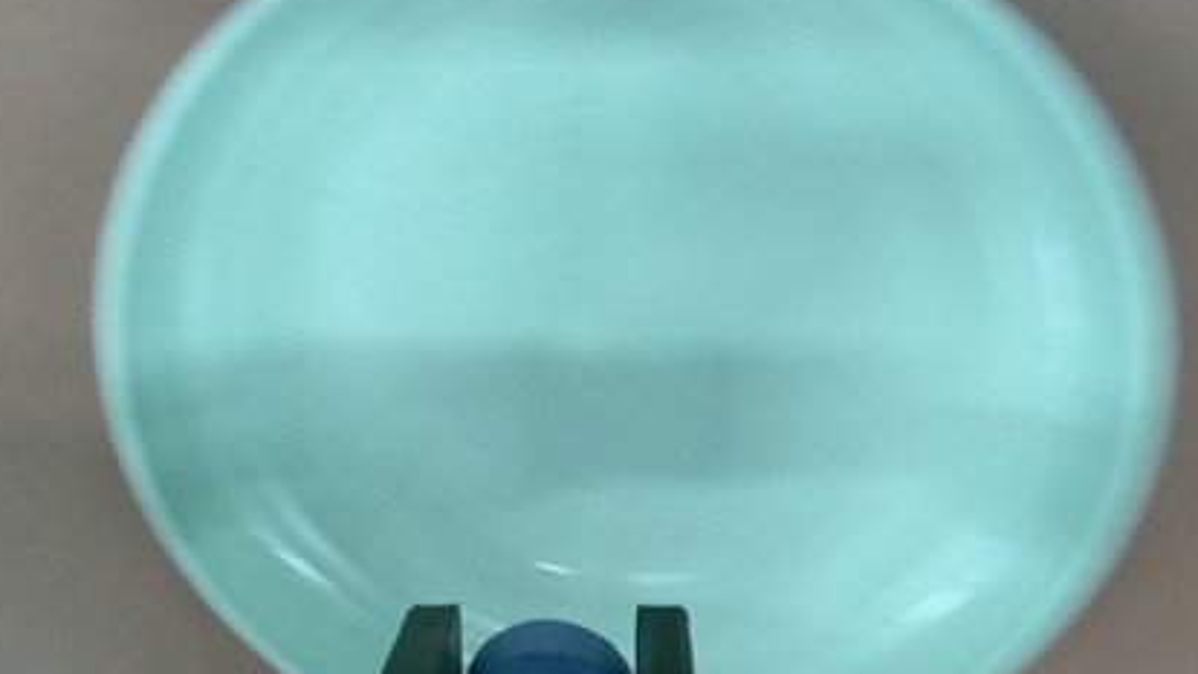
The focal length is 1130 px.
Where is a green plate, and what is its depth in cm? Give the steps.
Pixel: (609, 241)
Edge pixels: (101, 242), (1172, 372)
Size in pixels = sqrt((1172 - 101)^2 + (372 - 242)^2) = 1079 px
True size: about 19.5 cm
Distance = focal length * true size / size in pixels = 1130 * 19.5 / 1079 = 20.4 cm
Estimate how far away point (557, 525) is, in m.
0.246
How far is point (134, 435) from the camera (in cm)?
21.8
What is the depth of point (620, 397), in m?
0.233
